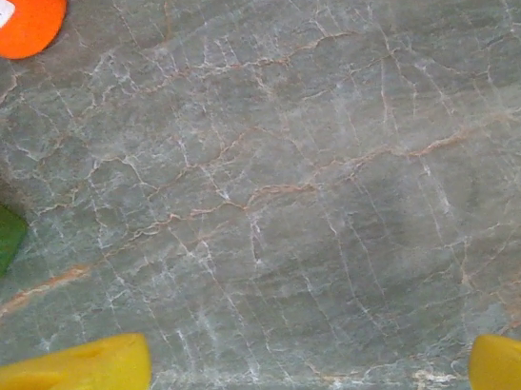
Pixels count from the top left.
To lose sight of the orange cylindrical bottle seen at (32, 11) as quickly as possible by panning, which way should the camera go, right or left?

right

To measure how far the orange cylindrical bottle seen at (32, 11) is from the gripper, holding the tape's zero end at the orange cylindrical bottle seen at (32, 11), which way would the tape run as seen from the camera, left or right?

right

